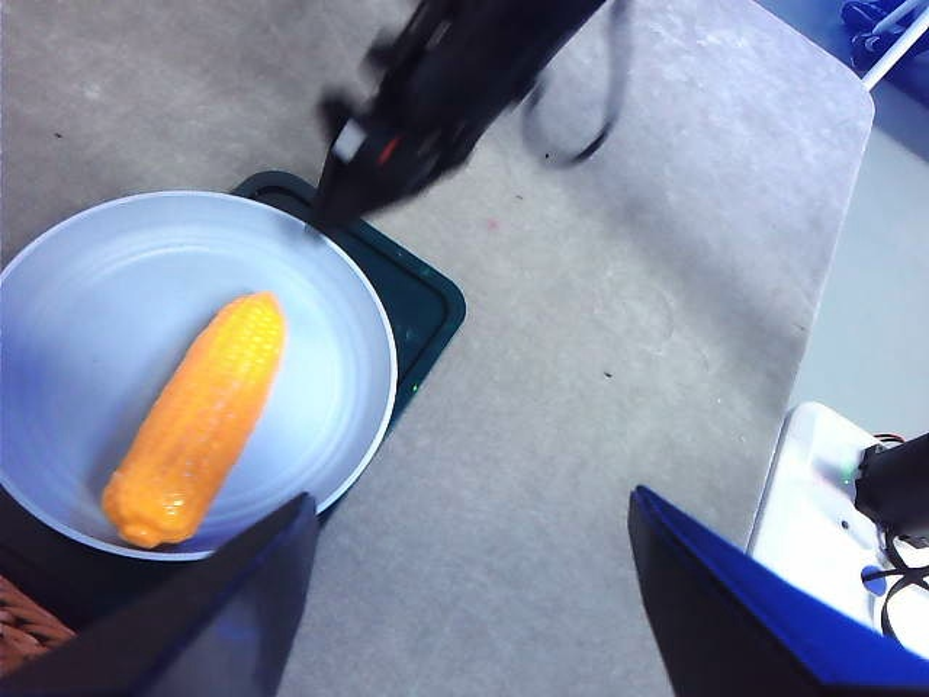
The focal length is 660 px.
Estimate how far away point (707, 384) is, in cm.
47.3
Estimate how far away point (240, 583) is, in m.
0.090
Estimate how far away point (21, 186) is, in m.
0.389
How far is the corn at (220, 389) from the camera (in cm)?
32.2
